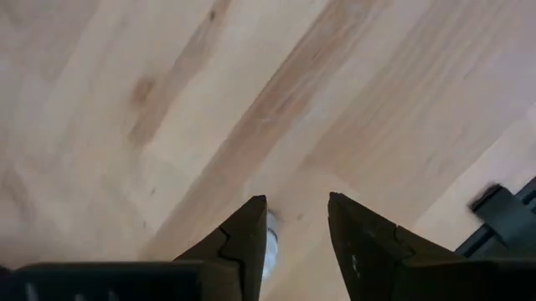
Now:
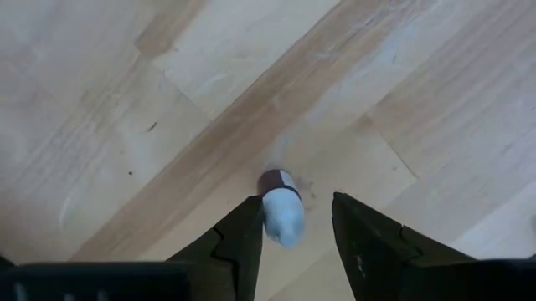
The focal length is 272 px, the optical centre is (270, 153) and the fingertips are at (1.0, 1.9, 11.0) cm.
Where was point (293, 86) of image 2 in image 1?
[249, 144]
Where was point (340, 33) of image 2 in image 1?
[276, 101]
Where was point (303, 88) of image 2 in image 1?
[257, 144]
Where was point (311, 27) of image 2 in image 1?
[253, 101]
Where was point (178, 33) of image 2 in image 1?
[157, 125]
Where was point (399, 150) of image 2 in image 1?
[341, 175]
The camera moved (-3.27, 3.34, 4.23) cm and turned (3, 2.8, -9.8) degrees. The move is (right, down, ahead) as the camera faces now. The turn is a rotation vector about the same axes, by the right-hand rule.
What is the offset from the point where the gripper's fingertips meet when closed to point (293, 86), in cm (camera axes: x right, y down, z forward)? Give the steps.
Same point in image 1: (249, 144)
Lens distortion: small
Without the rotation = (249, 144) rotated by (-3, -2.8, 9.8) degrees = (236, 154)
Shift in y = 154 − 86 = 68 px
Pixels from centre = 154 − 153 = 1 px
Depth = (focal length × move down − pixels from centre × move ahead) ÷ shift = (272 × 3.34 − 1 × 4.23) ÷ 68 = (908.48 − 4.23) ÷ 68 = 904.25 ÷ 68 = 13.3 cm
Right of the camera = (x − centre x) × depth ÷ focal length = (293 − 270) × 13.3 ÷ 272 = 1.1 cm
Down from the camera = (y − centre y) × depth ÷ focal length = (86 − 153) × 13.3 ÷ 272 = -3.3 cm
Offset = (right, down, depth) − fingertips = (1.1, -3.3, 13.3) − (1.0, 1.9, 11.0) = (0.1, -5.2, 2.3) cm
If I closed now, would that point be between the fingertips? no
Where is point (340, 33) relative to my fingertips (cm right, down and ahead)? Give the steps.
Same point in image 1: (276, 101)
Lens distortion: small
Without the rotation = (276, 101) rotated by (-3, -2.8, 9.8) degrees = (270, 116)
Shift in y = 116 − 33 = 83 px
Pixels from centre = 116 − 153 = -37 px
Depth = (focal length × move down − pixels from centre × move ahead) ÷ shift = (272 × 3.34 − (-37) × 4.23) ÷ 83 = (908.48 − (-156.51)) ÷ 83 = 1064.99 ÷ 83 = 12.8 cm
Right of the camera = (x − centre x) × depth ÷ focal length = (340 − 270) × 12.8 ÷ 272 = 3.3 cm
Down from the camera = (y − centre y) × depth ÷ focal length = (33 − 153) × 12.8 ÷ 272 = -5.6 cm
Offset = (right, down, depth) − fingertips = (3.3, -5.6, 12.8) − (1.0, 1.9, 11.0) = (2.3, -7.5, 1.8) cm
If I closed now, would that point be between the fingertips? no
